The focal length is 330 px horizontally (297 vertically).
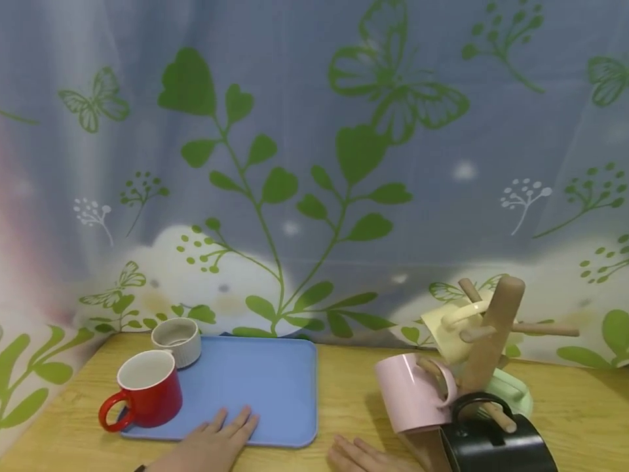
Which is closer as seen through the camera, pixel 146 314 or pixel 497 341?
pixel 497 341

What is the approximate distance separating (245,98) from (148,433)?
1.732ft

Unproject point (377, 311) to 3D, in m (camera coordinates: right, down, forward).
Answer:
(0.110, 0.146, 0.587)

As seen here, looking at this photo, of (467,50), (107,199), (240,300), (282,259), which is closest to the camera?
(467,50)

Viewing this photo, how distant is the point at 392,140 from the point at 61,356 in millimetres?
635

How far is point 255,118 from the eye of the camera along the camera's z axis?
1.346ft

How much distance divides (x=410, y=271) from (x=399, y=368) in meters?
0.158

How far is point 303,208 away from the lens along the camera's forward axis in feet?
1.535

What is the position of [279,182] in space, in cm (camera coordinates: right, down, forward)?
(-4.8, -8.2, 45.0)

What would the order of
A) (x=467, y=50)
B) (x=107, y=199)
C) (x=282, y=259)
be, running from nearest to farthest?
(x=467, y=50) < (x=107, y=199) < (x=282, y=259)

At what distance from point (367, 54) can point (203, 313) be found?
1.741ft

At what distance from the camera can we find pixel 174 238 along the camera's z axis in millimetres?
521

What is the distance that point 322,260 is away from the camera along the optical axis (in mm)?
518

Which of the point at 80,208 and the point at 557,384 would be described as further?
the point at 557,384

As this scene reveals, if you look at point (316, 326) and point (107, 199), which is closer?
point (107, 199)

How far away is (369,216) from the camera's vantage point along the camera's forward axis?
47.3 cm

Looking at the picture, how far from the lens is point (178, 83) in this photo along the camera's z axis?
384 millimetres

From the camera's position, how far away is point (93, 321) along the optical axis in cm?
60.9

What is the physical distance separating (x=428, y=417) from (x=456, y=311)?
0.518 ft

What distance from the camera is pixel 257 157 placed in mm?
434

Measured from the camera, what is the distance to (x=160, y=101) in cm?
38.8

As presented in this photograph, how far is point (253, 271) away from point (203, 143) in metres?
0.236

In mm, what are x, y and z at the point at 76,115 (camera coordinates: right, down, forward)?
(-284, -159, 376)
